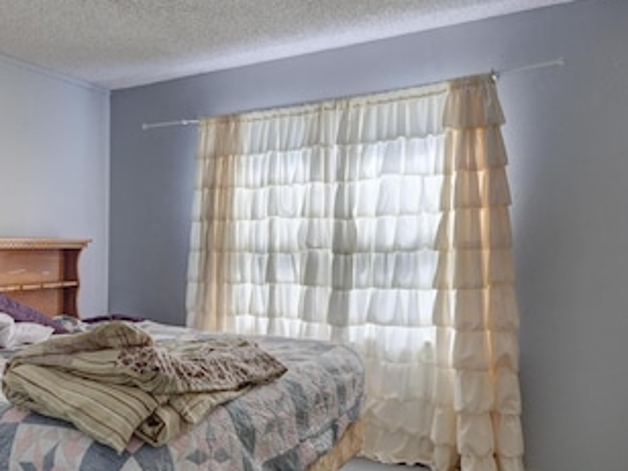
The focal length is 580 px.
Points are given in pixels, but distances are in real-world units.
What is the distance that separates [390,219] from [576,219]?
0.95m

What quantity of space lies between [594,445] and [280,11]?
2.86 m

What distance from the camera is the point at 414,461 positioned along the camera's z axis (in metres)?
3.61

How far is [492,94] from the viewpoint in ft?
11.5

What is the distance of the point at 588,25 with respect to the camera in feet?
11.4

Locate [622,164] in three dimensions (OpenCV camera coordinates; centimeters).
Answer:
(153, -36, 341)

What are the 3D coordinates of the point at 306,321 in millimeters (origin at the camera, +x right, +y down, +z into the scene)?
(-79, 567, 3889)

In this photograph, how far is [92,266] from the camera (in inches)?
177

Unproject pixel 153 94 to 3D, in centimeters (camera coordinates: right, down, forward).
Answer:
(-130, -113, 453)

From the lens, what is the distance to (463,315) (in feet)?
11.1

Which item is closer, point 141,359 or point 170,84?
point 141,359

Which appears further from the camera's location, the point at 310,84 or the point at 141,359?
the point at 310,84

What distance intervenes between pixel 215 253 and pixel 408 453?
1784 millimetres

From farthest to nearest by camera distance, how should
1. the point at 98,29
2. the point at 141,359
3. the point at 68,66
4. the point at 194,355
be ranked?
1. the point at 68,66
2. the point at 98,29
3. the point at 194,355
4. the point at 141,359

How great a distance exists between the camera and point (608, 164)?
135 inches

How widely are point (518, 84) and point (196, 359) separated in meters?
2.53

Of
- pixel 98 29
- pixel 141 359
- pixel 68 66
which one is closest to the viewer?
pixel 141 359

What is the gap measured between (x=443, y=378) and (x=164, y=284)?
84.6 inches

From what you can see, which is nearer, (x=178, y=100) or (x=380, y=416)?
(x=380, y=416)

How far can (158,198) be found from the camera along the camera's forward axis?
14.7ft

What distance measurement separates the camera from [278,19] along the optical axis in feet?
11.2

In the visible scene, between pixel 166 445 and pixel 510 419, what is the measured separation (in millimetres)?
2274

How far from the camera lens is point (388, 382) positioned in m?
3.68
